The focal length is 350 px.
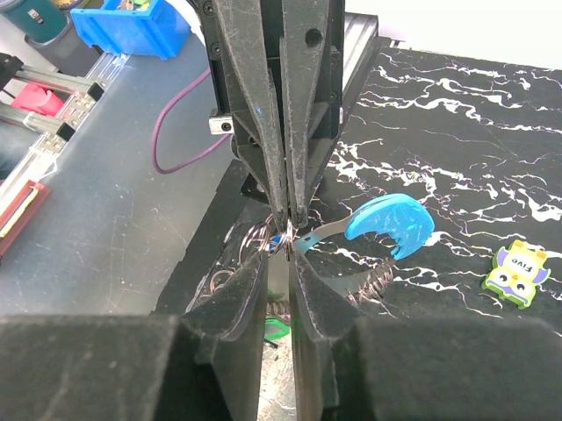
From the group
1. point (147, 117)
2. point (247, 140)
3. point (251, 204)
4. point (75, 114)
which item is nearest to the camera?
point (247, 140)

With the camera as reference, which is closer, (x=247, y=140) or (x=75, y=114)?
(x=247, y=140)

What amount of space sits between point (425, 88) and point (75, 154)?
2.178 ft

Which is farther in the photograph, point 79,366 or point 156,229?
point 156,229

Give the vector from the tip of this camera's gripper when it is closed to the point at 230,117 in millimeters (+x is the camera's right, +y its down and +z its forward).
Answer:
(-28, -77, 52)

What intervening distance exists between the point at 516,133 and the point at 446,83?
5.19 inches

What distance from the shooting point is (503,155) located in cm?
47.2

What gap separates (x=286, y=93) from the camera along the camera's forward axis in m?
0.145

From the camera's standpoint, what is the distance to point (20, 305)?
565 millimetres

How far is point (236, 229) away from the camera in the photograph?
1.725 ft

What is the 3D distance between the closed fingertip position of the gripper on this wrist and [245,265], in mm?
29

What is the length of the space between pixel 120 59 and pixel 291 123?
2.624 ft

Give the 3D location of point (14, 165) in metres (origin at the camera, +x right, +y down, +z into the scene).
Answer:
(-0.575, -0.105, 0.733)

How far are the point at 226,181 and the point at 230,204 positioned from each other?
0.046m

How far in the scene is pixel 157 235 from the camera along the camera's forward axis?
0.555 metres

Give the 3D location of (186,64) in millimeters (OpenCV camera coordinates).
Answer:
(-198, -312, 714)

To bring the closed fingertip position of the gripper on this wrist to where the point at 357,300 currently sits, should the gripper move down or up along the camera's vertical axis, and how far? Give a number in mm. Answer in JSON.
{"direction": "down", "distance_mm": 90}

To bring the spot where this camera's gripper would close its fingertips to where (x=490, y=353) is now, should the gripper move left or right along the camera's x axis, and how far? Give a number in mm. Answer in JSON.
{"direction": "right", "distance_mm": 21}

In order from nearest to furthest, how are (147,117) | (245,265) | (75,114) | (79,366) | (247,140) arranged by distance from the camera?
(79,366), (245,265), (247,140), (147,117), (75,114)

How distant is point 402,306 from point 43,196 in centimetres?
66.1

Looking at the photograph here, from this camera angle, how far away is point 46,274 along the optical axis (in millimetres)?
579

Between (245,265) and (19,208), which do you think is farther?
(19,208)

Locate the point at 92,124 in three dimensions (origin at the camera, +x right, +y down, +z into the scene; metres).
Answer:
(-0.392, -0.185, 0.710)

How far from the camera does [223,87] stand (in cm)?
19.5

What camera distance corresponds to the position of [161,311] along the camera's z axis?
49.9 cm

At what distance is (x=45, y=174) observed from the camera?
2.238 feet

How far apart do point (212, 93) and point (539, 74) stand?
0.541m
